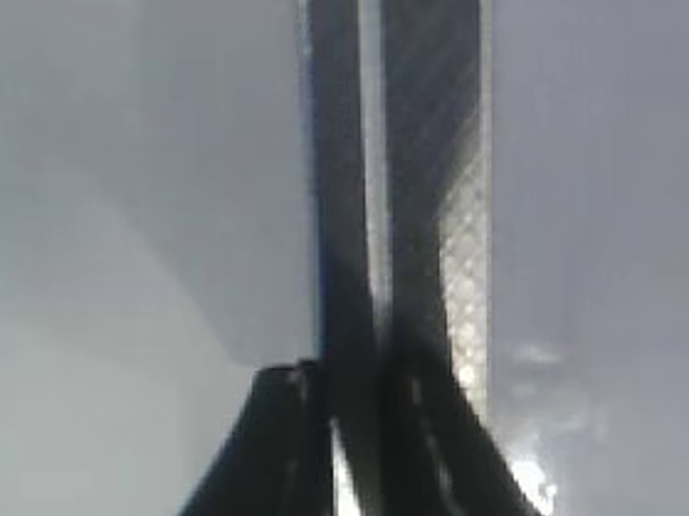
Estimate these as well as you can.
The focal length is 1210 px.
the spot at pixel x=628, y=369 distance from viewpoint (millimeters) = 124
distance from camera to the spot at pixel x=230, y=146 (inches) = 4
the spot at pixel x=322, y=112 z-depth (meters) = 0.11
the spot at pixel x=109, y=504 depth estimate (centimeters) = 13
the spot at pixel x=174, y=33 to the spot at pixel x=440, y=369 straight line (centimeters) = 4
